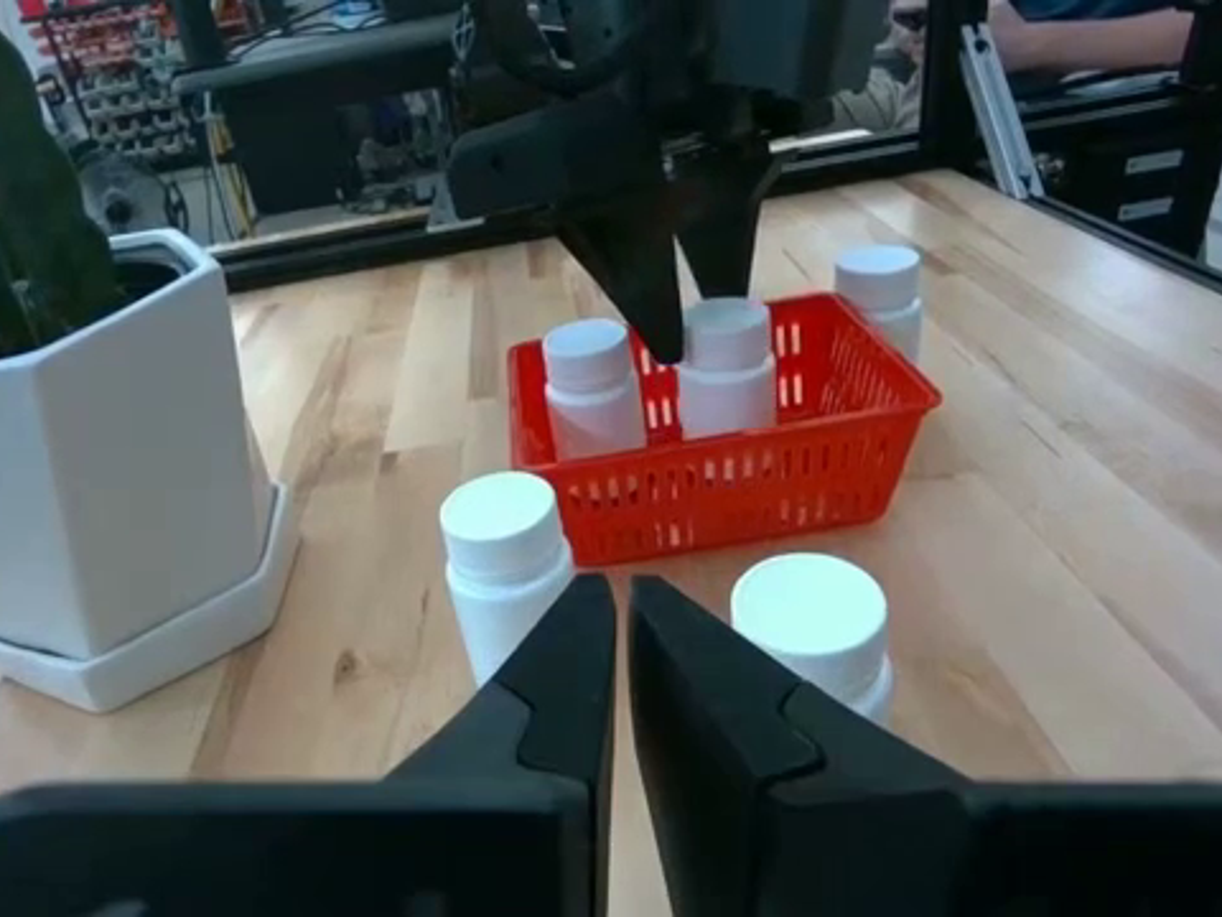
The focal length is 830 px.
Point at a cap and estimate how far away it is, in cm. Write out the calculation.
Position in the image: (805, 599)
Endpoints: (752, 568), (882, 658)
Span in pixels = sqrt((882 - 752)^2 + (658 - 568)^2) = 158 px
Physical span: about 3.8 cm
Distance = focal length * physical span / span in pixels = 830 * 3.8 / 158 = 20.0 cm
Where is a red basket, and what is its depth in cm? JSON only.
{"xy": [670, 497], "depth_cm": 31.7}
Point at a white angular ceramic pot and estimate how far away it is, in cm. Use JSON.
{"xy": [54, 469], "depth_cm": 26.6}
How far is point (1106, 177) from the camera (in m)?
0.72
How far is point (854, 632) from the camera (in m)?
0.20
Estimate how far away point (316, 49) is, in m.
1.02
